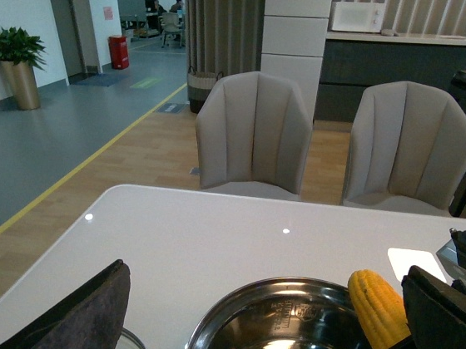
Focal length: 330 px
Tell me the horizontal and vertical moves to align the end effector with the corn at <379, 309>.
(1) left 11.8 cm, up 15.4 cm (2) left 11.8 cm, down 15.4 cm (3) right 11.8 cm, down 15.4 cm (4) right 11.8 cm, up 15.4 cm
(3) right 11.8 cm, down 15.4 cm
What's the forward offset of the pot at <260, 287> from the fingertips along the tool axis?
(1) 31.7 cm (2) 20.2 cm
(2) 20.2 cm
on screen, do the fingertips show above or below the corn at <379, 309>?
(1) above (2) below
(1) above
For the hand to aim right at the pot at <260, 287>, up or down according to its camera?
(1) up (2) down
(2) down
